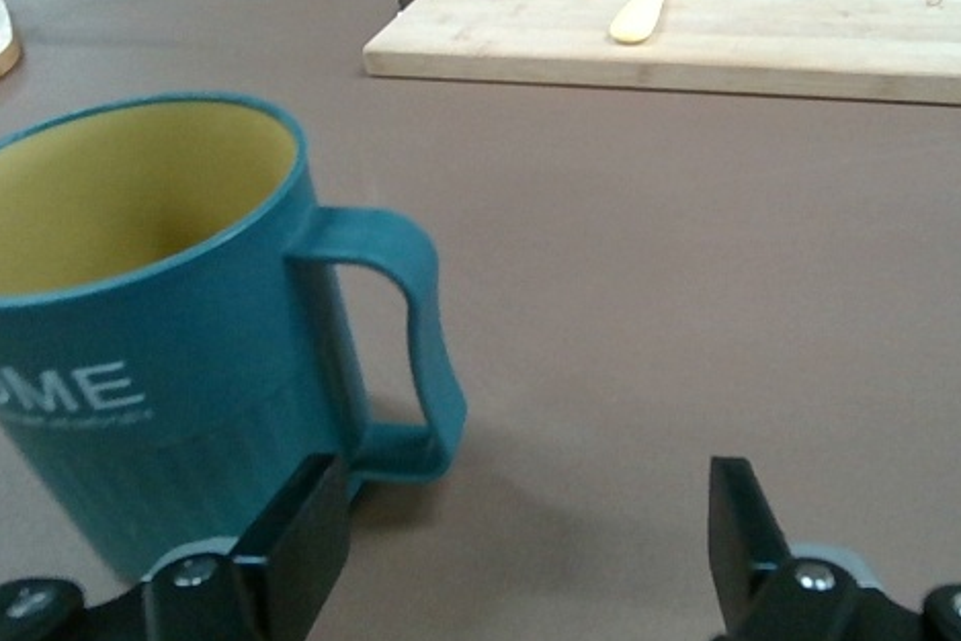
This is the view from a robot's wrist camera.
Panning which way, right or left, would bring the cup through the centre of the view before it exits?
left

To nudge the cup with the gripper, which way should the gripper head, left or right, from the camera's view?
left

